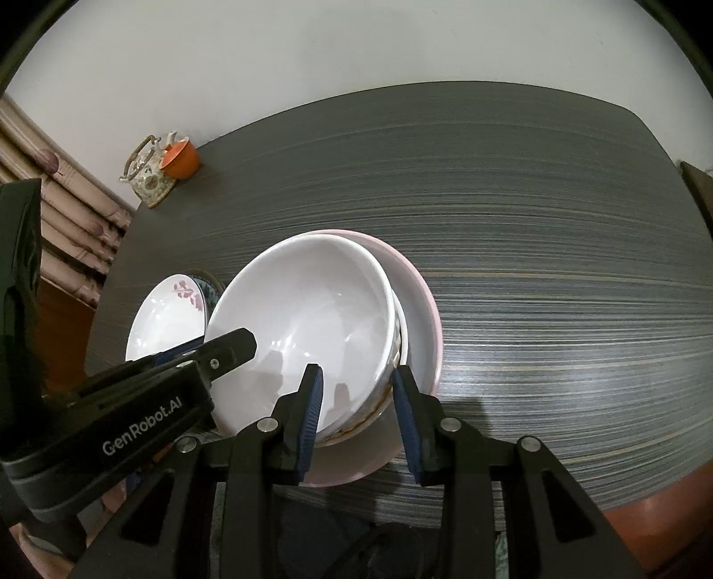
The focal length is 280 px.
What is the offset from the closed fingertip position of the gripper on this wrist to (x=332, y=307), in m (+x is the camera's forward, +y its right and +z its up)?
(0.034, -0.015, 0.032)

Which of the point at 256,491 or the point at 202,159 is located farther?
the point at 202,159

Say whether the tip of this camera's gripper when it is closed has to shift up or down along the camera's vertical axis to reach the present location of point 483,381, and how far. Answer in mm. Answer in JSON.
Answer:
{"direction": "down", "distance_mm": 21}

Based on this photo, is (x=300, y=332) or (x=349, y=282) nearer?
(x=349, y=282)

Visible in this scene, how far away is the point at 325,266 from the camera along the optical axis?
150 mm

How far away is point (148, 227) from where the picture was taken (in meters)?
0.45

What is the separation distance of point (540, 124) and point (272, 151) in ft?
1.32

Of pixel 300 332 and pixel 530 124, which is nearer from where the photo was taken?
pixel 300 332

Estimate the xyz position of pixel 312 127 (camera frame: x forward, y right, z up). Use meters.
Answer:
(0.375, -0.068, 0.279)

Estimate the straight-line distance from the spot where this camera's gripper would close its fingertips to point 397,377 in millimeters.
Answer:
27

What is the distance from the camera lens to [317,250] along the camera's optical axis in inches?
5.70

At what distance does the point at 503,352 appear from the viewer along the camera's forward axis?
18.0 centimetres

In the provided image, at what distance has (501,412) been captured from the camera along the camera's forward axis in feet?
0.54

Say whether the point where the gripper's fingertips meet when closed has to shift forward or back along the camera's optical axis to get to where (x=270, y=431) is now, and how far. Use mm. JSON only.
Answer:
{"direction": "back", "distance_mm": 56}

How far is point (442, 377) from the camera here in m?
0.19

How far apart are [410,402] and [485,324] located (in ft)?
0.43

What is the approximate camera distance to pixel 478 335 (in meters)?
0.19

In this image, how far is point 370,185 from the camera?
28.3 cm

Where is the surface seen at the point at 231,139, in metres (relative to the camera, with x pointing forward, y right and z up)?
(0.466, -0.262, 0.342)

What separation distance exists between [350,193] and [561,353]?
10.16 inches

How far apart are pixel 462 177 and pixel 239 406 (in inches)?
11.20

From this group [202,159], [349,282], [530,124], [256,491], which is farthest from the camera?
[202,159]

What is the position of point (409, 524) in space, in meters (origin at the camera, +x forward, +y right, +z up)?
(0.151, 0.040, -0.165)

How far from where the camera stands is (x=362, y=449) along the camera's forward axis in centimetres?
14.5

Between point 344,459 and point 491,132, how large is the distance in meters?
0.37

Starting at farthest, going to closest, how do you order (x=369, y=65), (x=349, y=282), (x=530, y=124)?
(x=369, y=65), (x=530, y=124), (x=349, y=282)

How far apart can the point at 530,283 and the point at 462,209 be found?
3.74 inches
